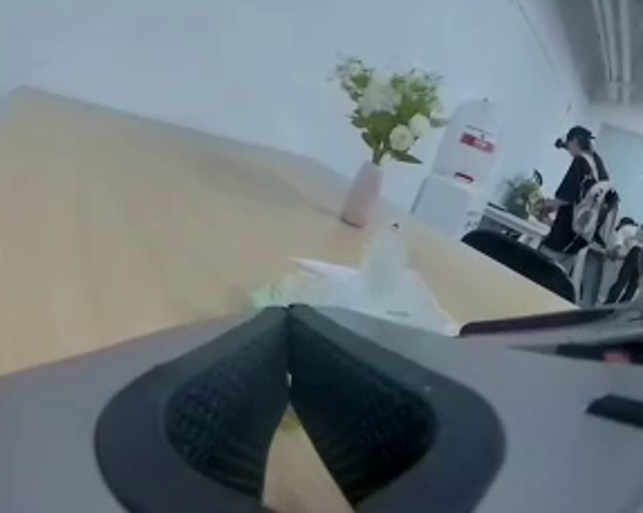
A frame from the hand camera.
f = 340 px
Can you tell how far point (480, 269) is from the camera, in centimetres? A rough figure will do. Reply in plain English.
The camera sees point (480, 269) at a depth of 70 centimetres.

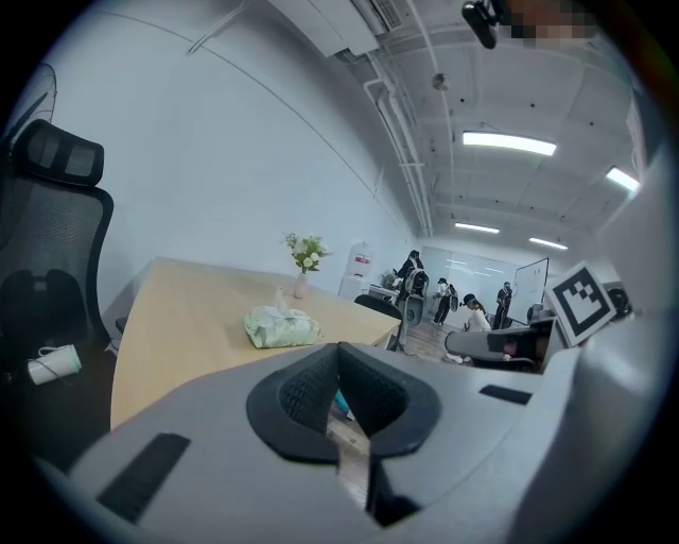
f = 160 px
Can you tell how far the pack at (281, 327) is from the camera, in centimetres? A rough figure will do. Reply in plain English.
The camera sees the pack at (281, 327) at a depth of 32 centimetres.

